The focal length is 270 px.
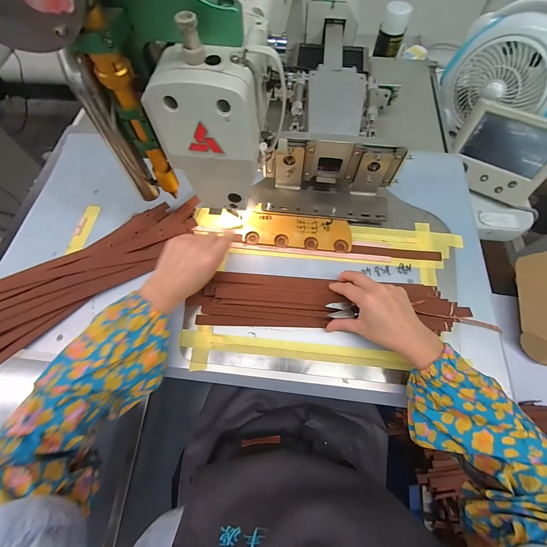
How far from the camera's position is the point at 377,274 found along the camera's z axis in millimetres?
445

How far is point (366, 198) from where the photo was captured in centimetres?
48.4

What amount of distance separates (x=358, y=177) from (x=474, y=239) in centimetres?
22.8

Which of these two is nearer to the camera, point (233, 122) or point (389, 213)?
point (233, 122)

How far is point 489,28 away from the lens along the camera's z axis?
0.56 metres

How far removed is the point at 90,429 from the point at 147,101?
363 millimetres

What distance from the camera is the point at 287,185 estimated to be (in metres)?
0.49

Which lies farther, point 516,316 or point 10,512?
point 516,316

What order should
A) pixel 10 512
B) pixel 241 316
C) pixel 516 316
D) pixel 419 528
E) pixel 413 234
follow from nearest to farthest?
pixel 10 512, pixel 419 528, pixel 241 316, pixel 413 234, pixel 516 316

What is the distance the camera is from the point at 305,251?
1.493ft

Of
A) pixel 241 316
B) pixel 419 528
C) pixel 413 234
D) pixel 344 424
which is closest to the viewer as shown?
pixel 419 528

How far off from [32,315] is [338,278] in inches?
18.26

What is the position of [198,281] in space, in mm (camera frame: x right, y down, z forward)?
(-102, 10, 370)

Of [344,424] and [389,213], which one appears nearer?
[389,213]

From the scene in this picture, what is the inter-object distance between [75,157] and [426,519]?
3.408ft

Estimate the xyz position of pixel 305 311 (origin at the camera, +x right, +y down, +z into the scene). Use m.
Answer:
(0.047, 0.056, 0.404)

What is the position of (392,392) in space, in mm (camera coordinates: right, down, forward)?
(164, 164, 375)

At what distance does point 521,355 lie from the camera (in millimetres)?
698

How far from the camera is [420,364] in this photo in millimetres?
324

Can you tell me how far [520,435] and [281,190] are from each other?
450 millimetres

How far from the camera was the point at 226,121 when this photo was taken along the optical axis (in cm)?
26.0

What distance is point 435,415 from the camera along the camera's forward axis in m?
0.32

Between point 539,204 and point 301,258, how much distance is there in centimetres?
172.3
